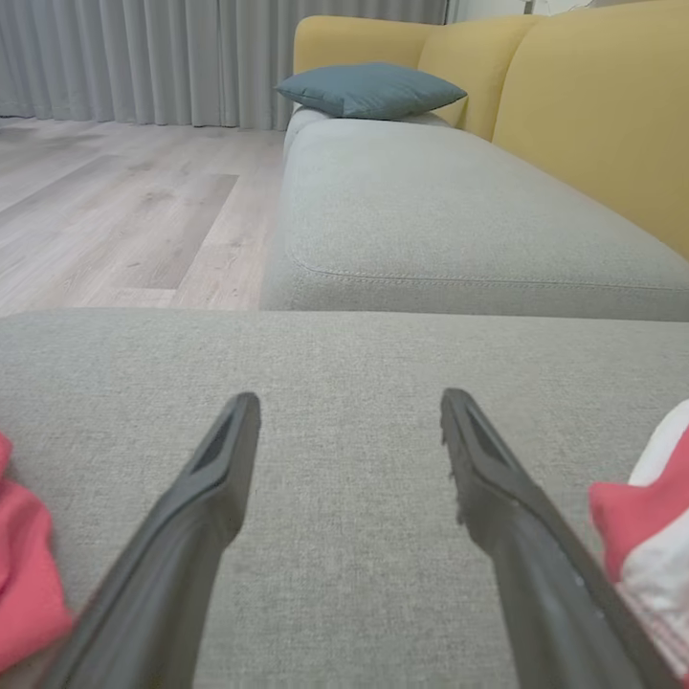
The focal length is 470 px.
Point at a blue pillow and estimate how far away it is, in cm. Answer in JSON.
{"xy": [379, 89], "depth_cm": 143.8}
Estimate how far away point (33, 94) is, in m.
3.070
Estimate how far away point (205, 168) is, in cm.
223.0
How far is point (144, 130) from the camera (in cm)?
296.7
